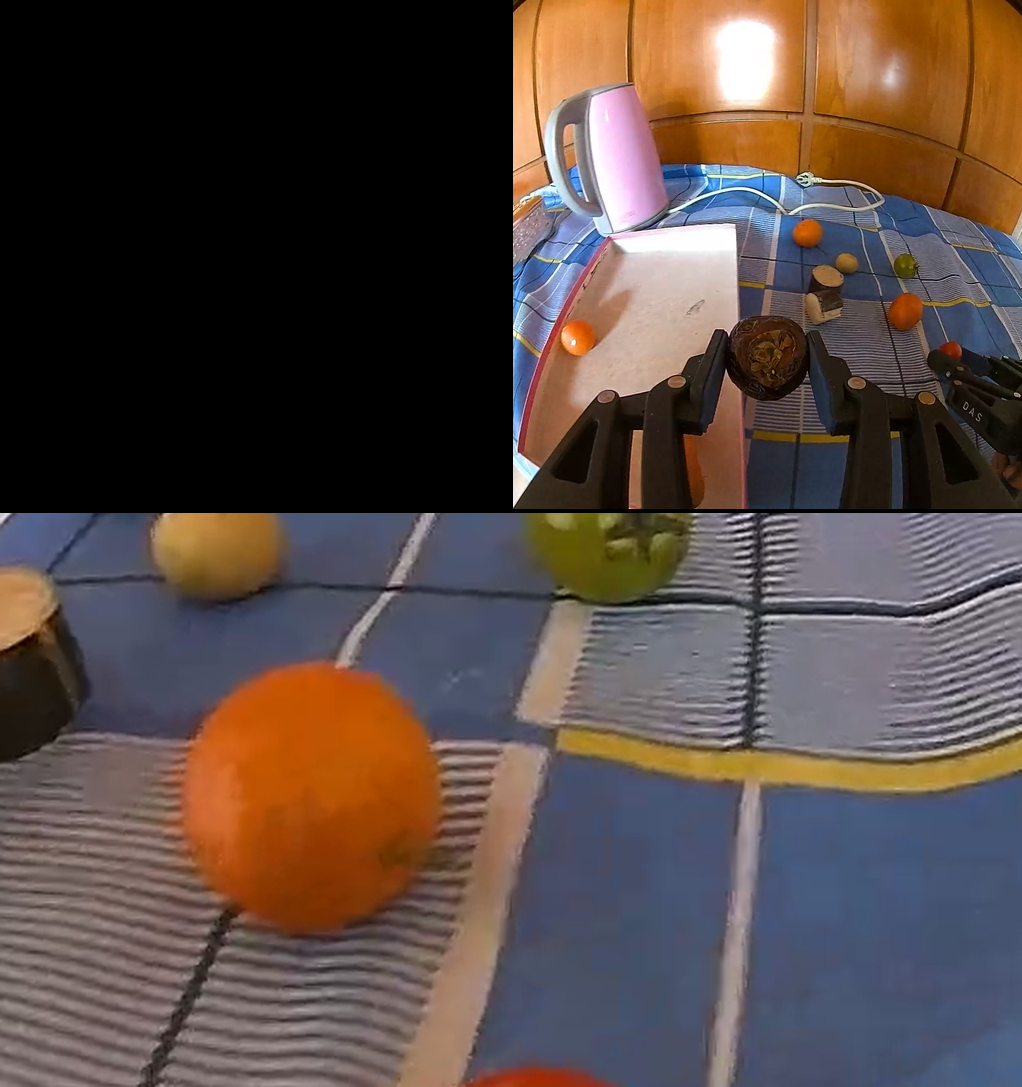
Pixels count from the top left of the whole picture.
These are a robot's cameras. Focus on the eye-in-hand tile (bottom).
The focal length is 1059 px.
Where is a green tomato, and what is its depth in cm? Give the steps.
Pixel: (609, 518)
Opposite edges: (526, 521), (693, 521)
Size in the image = 693 - 526 = 167 px
True size ≈ 3.3 cm
Depth = focal length · true size / size in the image = 1059 · 3.3 / 167 = 20.9 cm
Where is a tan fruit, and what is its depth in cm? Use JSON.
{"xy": [216, 544], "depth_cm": 21.5}
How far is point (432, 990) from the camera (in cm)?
15.0
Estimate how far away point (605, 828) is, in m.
0.169
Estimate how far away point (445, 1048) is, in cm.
14.3
